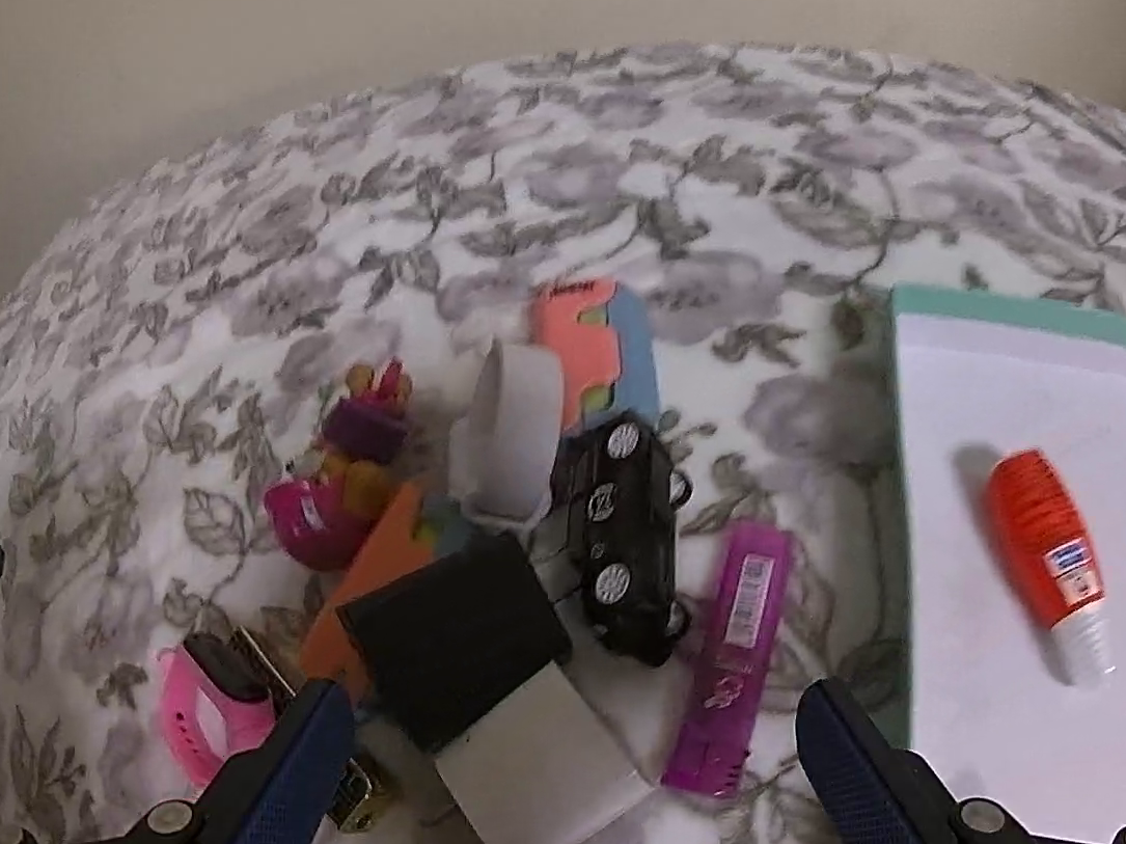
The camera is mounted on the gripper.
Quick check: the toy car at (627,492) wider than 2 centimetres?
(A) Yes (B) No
A
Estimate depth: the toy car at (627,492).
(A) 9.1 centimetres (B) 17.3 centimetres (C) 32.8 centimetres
B
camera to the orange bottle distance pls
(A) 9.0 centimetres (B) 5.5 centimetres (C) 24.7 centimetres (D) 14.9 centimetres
D
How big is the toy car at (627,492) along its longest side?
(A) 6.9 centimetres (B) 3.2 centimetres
A
